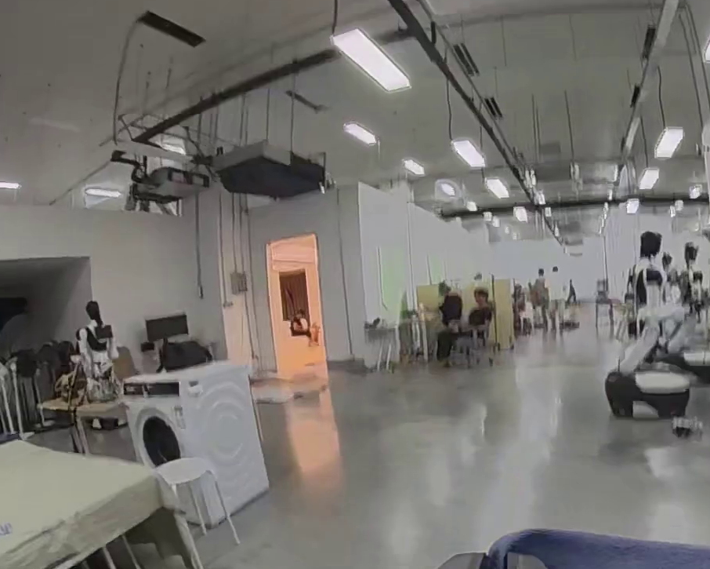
The depth at the spot at pixel (234,63) is 20 ft.
The distance separating the spot at pixel (668,327) and the spot at pixel (466,482) is roughly 7 ft.
For the spot at pixel (476,470) versus the spot at pixel (370,535), closer to the camera is the spot at pixel (370,535).
In camera coordinates, the spot at pixel (628,64) has a depth of 20 ft.
In camera coordinates, the spot at pixel (668,327) has a depth of 10 ft.
Measured from the camera, the spot at pixel (466,482) is 8 ft away.
Measured from the camera, the spot at pixel (476,404) is 14 ft away.
